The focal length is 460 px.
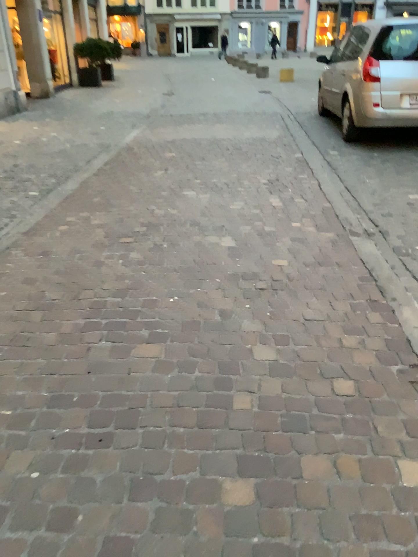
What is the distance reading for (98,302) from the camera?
8.61ft

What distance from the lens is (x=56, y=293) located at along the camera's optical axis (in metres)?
2.76

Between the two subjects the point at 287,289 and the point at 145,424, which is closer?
the point at 145,424

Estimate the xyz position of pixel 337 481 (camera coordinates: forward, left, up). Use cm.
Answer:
(151, -43, -69)

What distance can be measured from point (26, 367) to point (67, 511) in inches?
33.1

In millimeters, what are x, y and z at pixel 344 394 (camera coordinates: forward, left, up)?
(1899, -561, -502)

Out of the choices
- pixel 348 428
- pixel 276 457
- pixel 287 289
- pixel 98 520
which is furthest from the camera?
pixel 287 289

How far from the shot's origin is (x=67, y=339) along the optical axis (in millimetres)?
2295

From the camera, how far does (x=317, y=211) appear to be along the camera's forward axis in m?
3.99

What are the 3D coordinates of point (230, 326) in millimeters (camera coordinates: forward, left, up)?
(2363, -117, -278)

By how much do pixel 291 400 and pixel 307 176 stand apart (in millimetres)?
3554

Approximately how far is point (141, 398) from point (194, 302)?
0.81 meters

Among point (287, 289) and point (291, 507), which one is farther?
point (287, 289)

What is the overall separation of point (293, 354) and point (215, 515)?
907mm

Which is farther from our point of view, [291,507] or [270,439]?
[270,439]

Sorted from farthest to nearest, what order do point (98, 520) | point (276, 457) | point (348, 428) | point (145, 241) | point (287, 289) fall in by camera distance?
point (145, 241) → point (287, 289) → point (348, 428) → point (276, 457) → point (98, 520)

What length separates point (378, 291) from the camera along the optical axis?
271cm

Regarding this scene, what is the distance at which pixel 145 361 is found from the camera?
6.93 feet

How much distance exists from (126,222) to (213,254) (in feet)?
3.32

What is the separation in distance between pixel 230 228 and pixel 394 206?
5.28 ft

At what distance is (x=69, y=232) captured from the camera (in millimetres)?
3697

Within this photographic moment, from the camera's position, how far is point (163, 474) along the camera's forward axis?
154 cm

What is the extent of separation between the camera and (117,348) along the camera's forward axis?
7.26 feet
